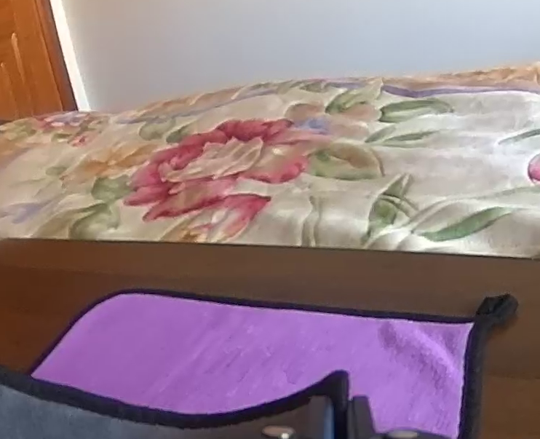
**Question:** Which of these is closer to the viewer: point (195, 86) or point (480, 408)?
**Answer:** point (480, 408)

**Question:** Who's farther from the camera here, point (463, 354) or point (337, 25)?
**Answer:** Point (337, 25) is deeper.

**Question:** Along the optical axis, what's the offset from point (21, 161) to point (140, 68)?
**Answer:** by 102 centimetres

**Question:** Compute the depth of point (234, 129) in camera coordinates.
**Answer:** Looks like 79 centimetres.

**Question:** Taking depth into account, what's the distance between point (195, 86) and point (21, 161)?
**Answer:** Approximately 105 centimetres.

